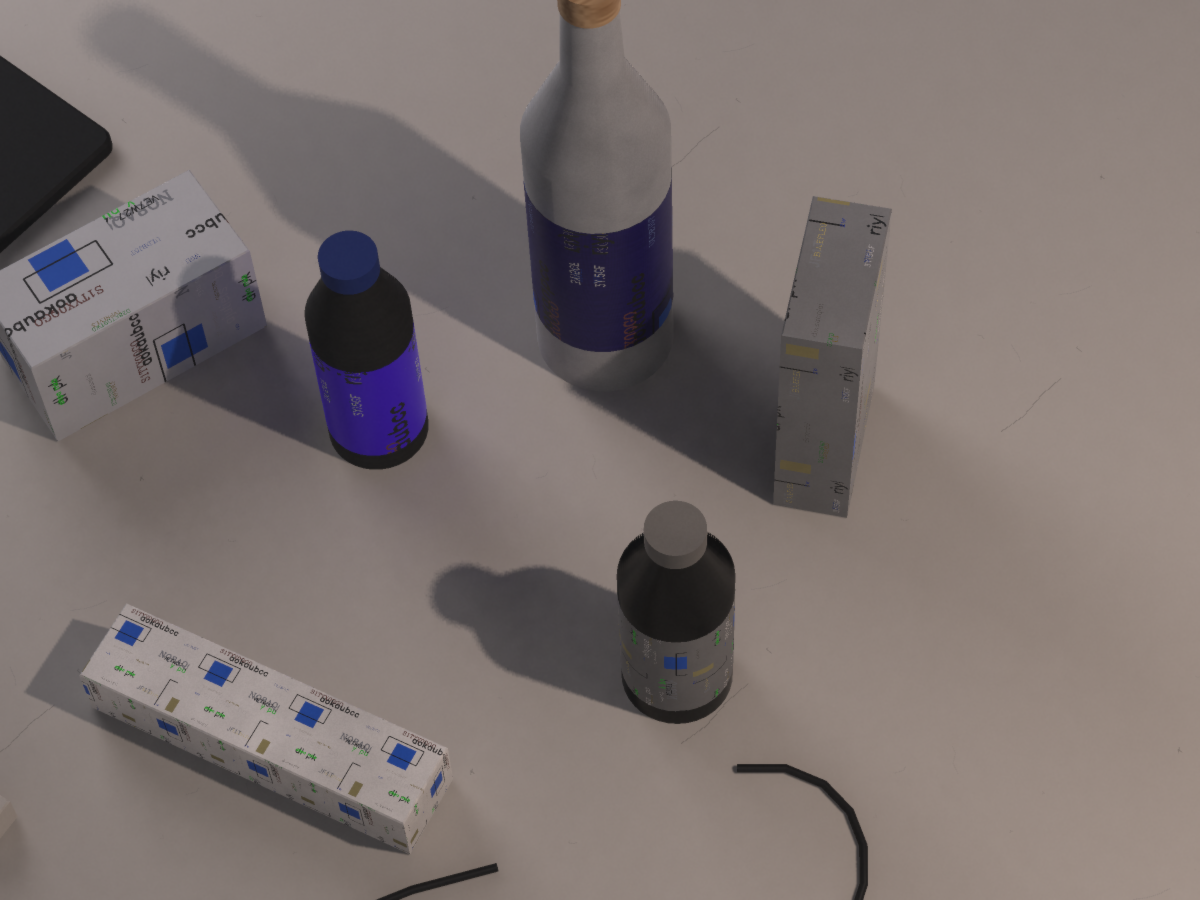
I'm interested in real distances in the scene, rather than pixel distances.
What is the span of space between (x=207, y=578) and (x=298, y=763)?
0.14m

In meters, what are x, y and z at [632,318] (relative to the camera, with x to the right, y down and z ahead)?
(0.017, -0.070, 1.524)

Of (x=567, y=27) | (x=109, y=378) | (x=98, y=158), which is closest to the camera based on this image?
(x=567, y=27)

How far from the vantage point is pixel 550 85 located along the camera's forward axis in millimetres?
1406

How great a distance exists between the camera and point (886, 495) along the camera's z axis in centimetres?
154.2

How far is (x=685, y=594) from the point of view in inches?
54.12

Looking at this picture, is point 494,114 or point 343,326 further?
point 494,114

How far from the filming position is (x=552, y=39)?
1.71 meters

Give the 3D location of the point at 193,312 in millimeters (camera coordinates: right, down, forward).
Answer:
(-220, -74, 1557)

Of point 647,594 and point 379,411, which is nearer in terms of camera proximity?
point 647,594

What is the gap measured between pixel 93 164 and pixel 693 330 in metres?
0.36

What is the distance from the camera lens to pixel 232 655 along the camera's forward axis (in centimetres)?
146.0

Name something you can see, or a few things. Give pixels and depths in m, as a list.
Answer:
- bottle (365,355): 1.462 m

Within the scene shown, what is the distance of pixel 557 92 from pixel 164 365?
1.016ft

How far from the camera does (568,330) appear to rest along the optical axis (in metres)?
1.54

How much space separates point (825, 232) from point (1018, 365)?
20.4 cm

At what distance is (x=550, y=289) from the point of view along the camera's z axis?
1.51 metres

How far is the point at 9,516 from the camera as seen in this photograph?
155.0 centimetres
